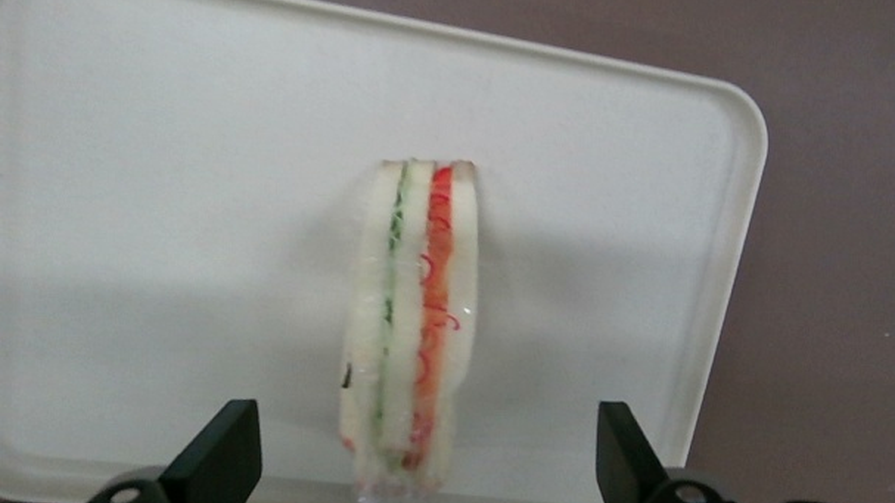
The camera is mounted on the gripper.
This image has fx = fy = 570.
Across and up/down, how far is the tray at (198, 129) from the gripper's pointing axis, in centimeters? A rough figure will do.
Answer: left by 12 cm; up by 8 cm
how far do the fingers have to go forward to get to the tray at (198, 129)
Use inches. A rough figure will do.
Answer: 5 in
